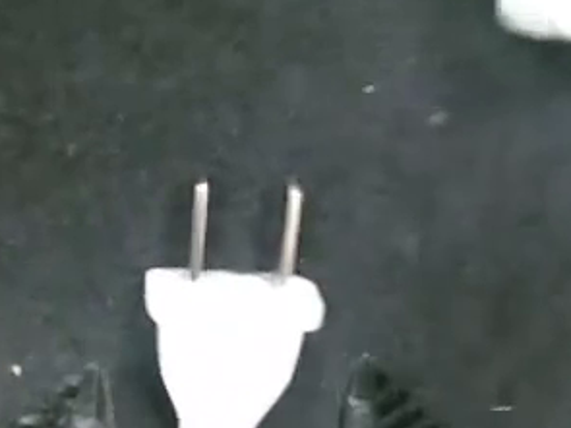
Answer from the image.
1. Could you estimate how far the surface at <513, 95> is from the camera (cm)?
12.4 cm
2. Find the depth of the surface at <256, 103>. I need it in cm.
11.7 cm
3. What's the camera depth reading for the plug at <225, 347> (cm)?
11.6 cm
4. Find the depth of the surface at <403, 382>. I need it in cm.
13.3 cm
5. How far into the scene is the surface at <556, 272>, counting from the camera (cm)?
13.3 cm
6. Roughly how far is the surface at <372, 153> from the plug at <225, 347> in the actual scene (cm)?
3.3 cm
